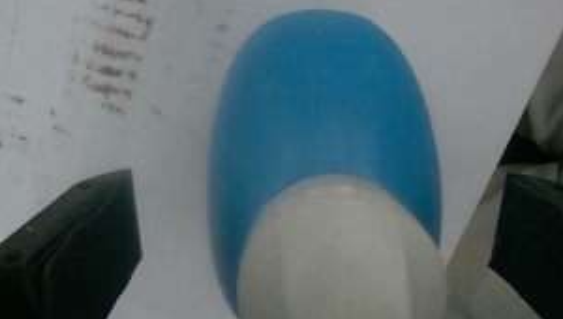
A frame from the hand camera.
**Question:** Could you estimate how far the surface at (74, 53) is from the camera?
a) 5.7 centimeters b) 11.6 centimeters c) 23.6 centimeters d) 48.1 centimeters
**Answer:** c

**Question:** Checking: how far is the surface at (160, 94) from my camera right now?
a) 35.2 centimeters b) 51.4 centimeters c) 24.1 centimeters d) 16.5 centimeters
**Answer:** c

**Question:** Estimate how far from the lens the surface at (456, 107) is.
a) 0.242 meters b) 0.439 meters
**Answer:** a

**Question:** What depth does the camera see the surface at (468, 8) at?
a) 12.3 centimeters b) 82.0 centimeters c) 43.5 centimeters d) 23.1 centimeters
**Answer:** d

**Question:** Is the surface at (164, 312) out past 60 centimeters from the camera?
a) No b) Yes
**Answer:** a

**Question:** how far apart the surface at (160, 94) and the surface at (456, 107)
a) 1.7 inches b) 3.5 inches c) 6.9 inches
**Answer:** c

